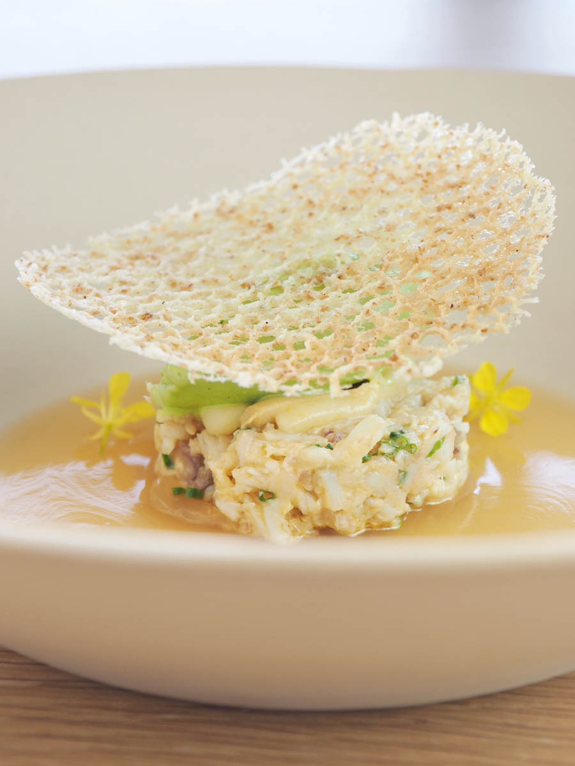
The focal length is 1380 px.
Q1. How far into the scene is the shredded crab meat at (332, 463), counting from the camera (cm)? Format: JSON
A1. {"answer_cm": 27.7}

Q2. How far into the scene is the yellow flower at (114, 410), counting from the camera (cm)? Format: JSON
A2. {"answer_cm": 34.0}

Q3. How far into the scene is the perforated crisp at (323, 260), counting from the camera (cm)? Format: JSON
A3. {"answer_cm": 33.4}

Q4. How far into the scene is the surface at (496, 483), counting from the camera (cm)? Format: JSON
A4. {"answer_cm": 31.4}

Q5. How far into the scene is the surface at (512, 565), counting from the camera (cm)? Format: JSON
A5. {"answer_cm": 20.7}

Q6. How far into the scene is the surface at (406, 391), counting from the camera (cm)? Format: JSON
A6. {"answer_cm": 30.3}

